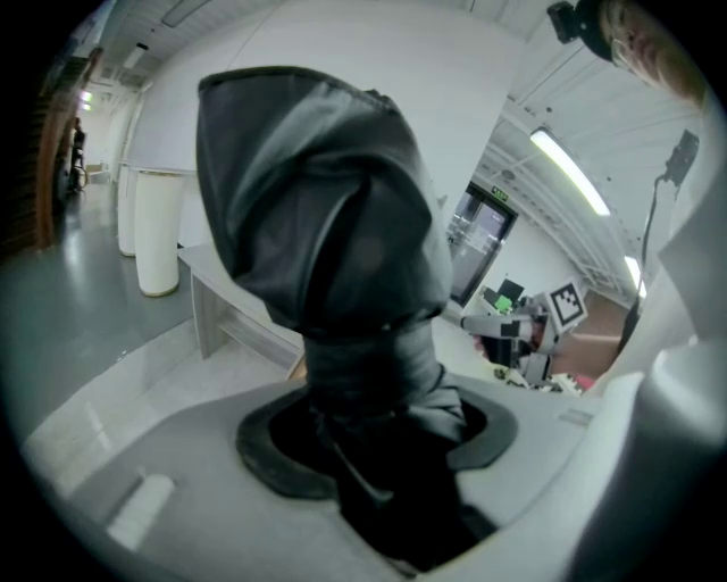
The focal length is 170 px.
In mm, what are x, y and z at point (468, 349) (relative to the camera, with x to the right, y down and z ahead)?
(1816, 1118, 2836)

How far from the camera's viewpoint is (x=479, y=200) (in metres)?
3.227

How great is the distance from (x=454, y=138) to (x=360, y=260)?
1.001 m

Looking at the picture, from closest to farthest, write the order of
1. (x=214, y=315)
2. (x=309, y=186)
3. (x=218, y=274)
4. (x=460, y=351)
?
(x=309, y=186) → (x=218, y=274) → (x=214, y=315) → (x=460, y=351)

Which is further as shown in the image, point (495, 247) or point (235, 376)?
point (495, 247)

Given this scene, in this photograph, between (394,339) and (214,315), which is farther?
(214,315)

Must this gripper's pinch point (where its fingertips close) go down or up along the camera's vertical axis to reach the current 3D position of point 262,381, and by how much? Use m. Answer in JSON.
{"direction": "down", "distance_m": 0.560}

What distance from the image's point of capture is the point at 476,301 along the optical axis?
382.9 cm

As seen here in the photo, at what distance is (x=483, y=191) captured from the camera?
2987 millimetres

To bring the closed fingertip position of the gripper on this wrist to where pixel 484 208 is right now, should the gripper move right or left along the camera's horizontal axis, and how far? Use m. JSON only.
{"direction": "right", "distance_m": 2.573}

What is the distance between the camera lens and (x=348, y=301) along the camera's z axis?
69 mm

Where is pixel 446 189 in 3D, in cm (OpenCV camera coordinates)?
(36.5, -48.0, 71.4)

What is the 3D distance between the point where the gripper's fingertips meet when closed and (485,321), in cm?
21.5

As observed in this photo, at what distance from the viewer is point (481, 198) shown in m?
3.204

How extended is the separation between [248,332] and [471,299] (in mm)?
4374

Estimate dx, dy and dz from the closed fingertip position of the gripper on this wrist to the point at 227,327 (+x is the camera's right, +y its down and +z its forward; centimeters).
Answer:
(-85.5, 17.6, 72.4)

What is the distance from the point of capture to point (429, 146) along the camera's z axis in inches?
25.74

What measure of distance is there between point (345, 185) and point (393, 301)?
0.167 feet

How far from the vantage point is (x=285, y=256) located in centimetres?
6.3

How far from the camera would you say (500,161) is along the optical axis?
192.4 cm

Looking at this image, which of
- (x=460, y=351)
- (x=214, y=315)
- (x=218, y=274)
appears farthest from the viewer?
(x=460, y=351)

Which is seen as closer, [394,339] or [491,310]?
[394,339]

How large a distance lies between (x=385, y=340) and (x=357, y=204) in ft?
0.191

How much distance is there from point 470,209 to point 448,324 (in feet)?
8.590

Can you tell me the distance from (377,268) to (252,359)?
1381 mm

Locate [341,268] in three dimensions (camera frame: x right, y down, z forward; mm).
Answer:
(-11, -8, 66)

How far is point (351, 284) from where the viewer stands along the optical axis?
0.066 m
